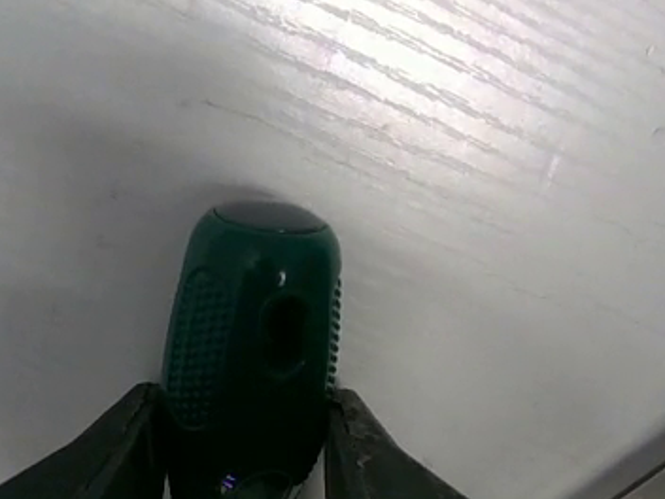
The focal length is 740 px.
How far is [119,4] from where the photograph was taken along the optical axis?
0.125 m

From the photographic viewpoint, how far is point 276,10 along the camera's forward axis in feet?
0.425

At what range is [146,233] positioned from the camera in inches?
5.31

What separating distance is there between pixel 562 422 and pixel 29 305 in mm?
112

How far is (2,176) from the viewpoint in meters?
0.128

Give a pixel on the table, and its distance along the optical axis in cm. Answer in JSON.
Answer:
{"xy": [477, 70], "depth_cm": 13.8}

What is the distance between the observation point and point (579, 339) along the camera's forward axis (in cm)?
15.5

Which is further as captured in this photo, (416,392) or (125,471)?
(416,392)

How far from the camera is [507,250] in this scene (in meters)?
0.148

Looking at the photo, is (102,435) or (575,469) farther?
(575,469)

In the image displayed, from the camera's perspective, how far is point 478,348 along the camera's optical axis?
0.498 ft

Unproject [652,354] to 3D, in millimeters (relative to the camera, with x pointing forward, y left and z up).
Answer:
(159, -67, -22)

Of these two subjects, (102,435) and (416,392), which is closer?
(102,435)

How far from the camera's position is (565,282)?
0.151 meters

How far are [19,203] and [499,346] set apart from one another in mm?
97

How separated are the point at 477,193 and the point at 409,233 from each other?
0.015 metres

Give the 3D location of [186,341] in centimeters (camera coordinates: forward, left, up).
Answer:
(12.4, 2.5, -1.6)

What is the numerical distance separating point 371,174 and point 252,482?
0.196ft
